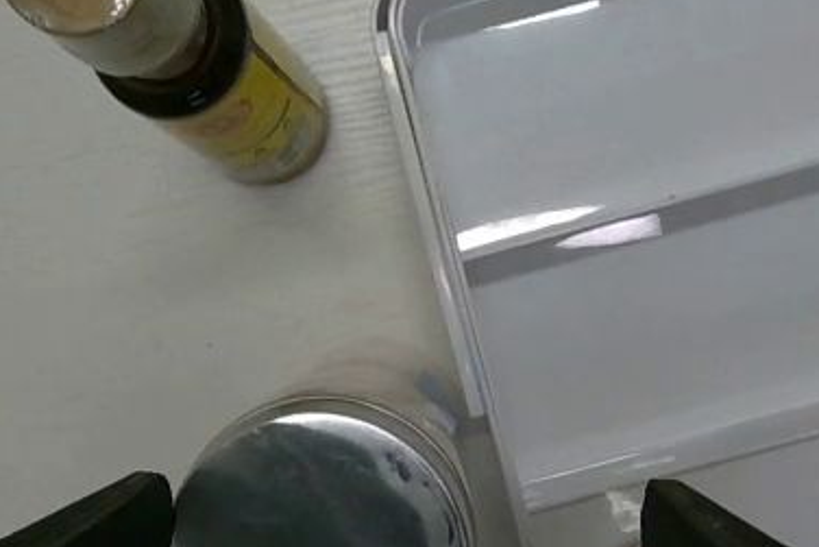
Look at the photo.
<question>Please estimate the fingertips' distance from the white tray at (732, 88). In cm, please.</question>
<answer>20.3 centimeters</answer>
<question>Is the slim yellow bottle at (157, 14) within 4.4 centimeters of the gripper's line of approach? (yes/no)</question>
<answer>no</answer>
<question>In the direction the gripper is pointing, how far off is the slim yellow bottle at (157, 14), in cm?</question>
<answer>6.5 centimeters</answer>
